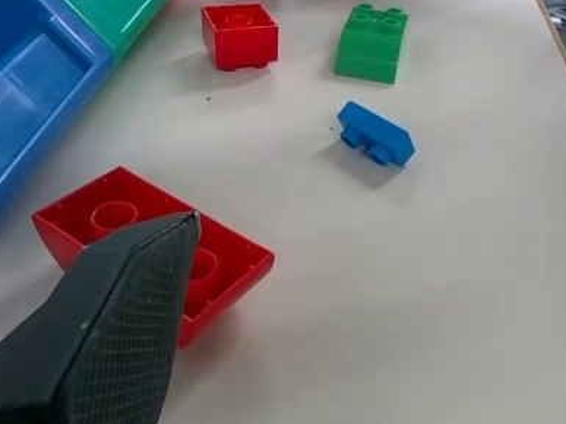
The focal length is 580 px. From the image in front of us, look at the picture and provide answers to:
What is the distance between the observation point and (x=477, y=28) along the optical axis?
0.337m

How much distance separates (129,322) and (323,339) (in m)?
0.096

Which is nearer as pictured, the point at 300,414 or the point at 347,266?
the point at 300,414

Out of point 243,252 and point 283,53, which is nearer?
point 243,252

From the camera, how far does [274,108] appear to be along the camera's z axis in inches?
10.29

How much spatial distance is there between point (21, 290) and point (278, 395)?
84mm

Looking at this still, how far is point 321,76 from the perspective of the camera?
0.939ft

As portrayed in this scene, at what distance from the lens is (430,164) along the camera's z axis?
22.9 cm

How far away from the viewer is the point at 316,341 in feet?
0.529

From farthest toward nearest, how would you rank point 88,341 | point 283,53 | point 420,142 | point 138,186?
point 283,53 → point 420,142 → point 138,186 → point 88,341

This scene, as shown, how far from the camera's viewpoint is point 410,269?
18.2 cm

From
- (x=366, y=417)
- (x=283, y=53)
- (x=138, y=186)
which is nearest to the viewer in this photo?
(x=366, y=417)

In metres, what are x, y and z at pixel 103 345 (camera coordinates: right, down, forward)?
(-0.020, 0.015, 0.067)

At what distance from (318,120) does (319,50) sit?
0.071m

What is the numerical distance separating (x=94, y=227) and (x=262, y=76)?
0.140 meters

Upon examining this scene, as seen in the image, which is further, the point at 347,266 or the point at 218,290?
the point at 347,266

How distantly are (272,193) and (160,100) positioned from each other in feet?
0.276

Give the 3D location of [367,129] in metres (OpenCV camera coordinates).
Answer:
(0.034, -0.033, 0.230)

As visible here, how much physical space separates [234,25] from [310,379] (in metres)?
0.193

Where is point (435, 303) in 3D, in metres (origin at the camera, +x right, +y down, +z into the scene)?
(0.046, 0.028, 0.171)

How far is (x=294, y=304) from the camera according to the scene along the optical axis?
171mm

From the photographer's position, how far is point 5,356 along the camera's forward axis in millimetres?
65

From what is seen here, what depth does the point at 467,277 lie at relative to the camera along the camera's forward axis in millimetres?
180
